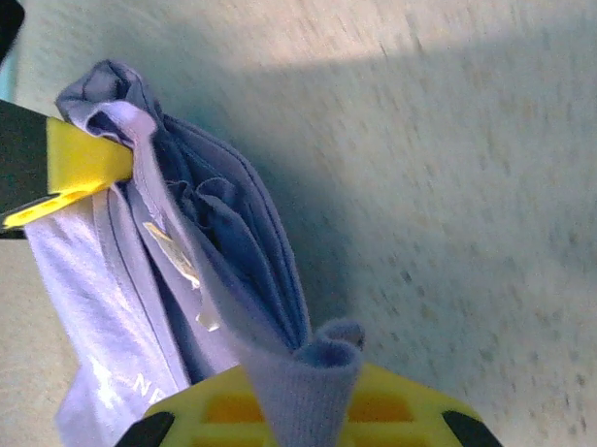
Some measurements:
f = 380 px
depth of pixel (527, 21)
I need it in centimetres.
13.0
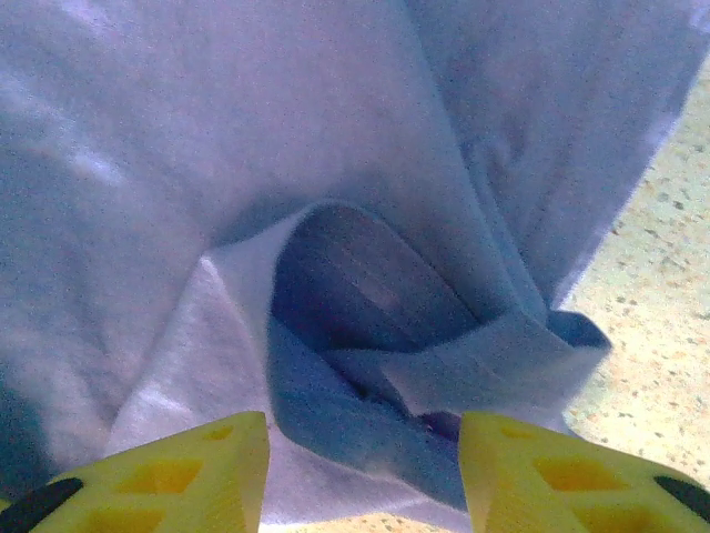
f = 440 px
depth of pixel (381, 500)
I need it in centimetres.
14.3
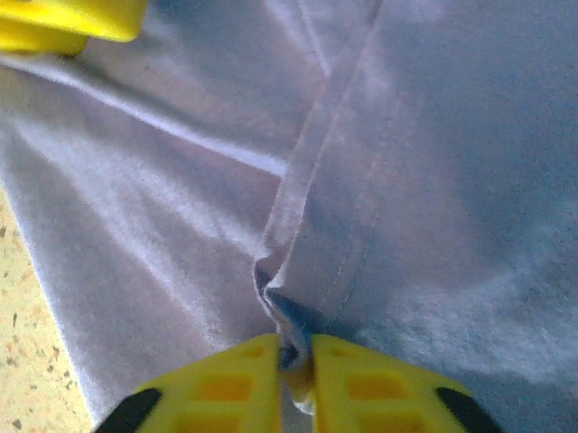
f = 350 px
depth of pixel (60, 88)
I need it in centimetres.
10.6
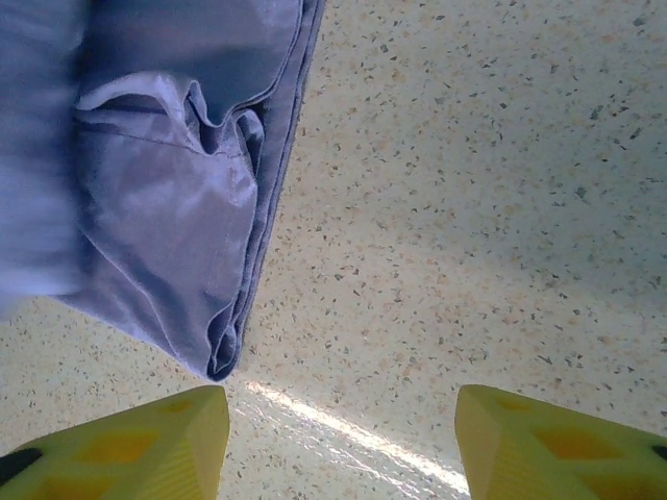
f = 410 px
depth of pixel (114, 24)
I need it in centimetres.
24.9
